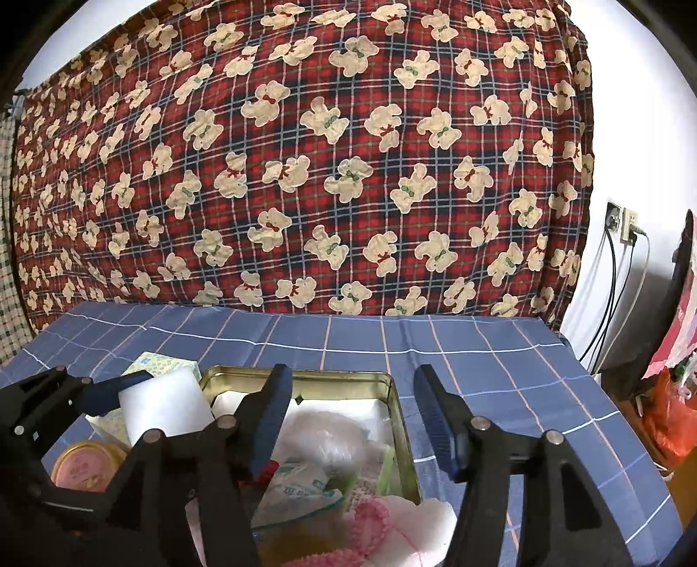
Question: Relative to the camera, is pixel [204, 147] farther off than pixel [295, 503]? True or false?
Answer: True.

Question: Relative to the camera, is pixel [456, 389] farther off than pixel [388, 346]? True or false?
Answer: False.

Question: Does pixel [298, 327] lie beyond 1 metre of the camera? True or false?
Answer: False.

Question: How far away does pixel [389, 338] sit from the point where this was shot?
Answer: About 0.422 metres.

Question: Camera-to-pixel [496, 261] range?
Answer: About 0.444 metres.

